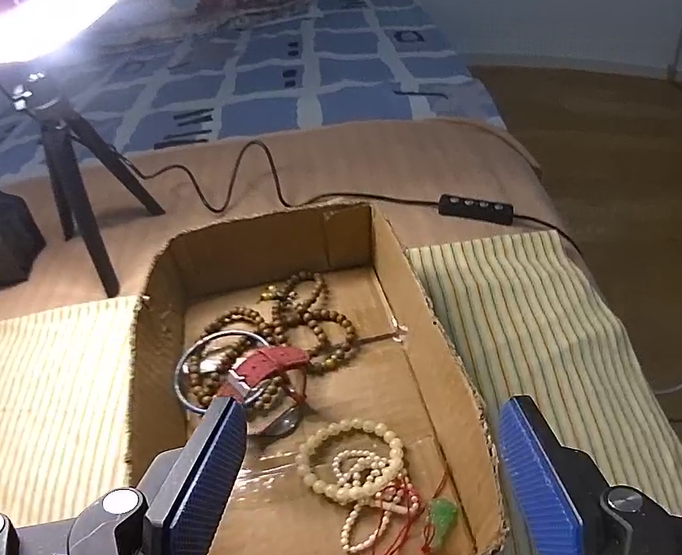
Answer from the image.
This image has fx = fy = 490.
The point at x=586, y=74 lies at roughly 154.1 cm from the camera.
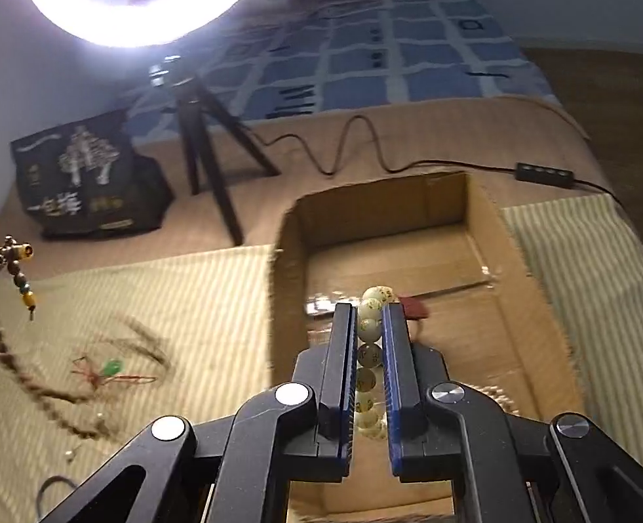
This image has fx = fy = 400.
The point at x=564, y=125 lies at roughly 45.8 cm from the camera.
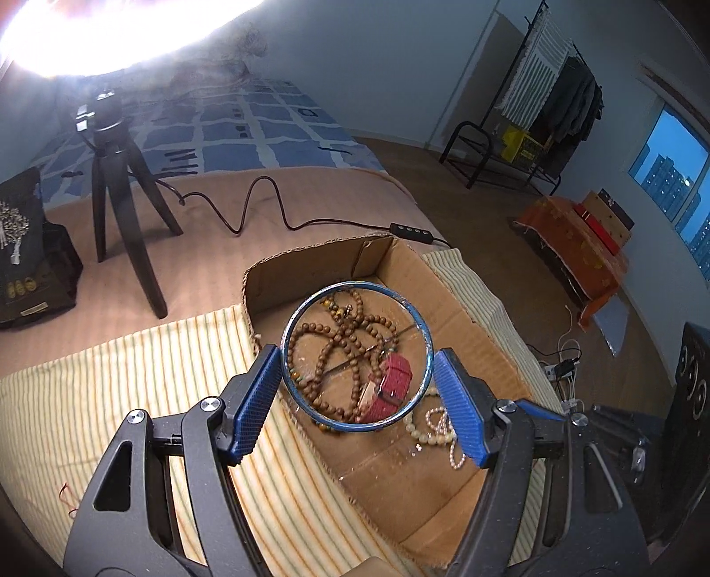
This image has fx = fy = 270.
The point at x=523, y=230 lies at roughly 139.2 cm from the camera.
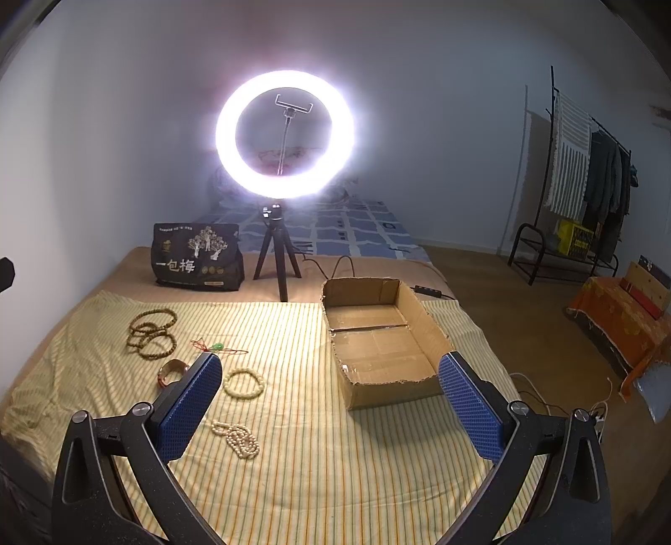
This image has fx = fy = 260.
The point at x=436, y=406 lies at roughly 32.4 cm from the camera.
